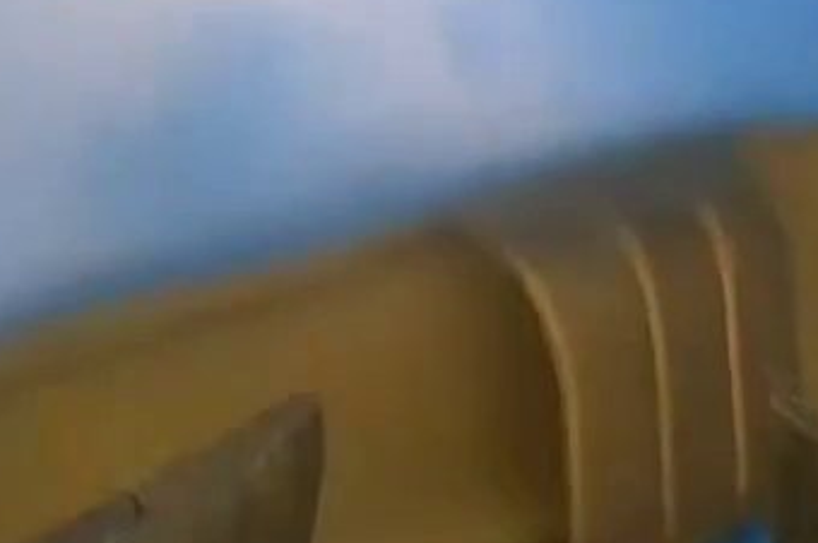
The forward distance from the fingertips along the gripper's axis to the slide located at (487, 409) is 2.5 inches.
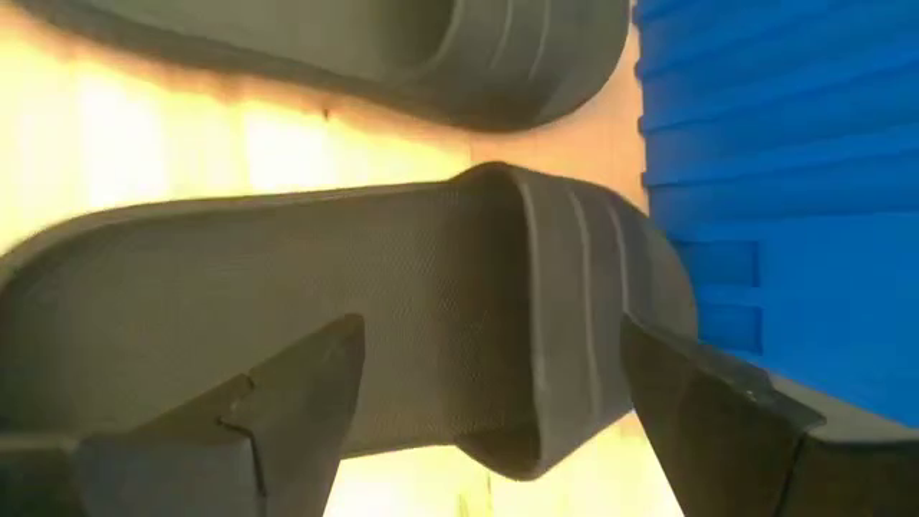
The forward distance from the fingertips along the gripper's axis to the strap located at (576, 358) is 1.6 inches.
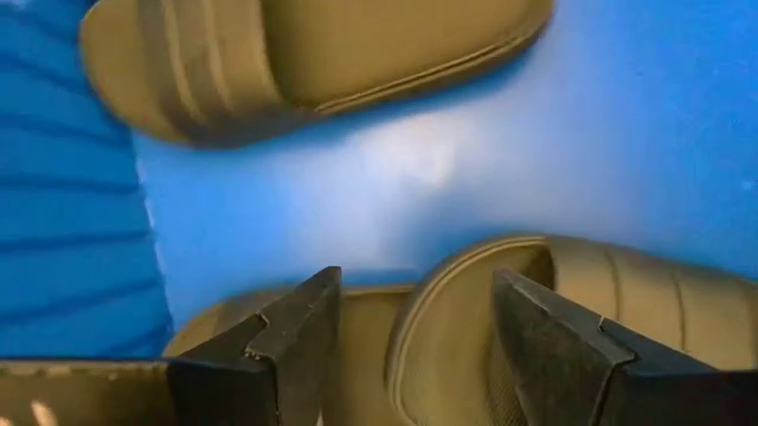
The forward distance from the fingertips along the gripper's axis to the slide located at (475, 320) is 2.1 inches.
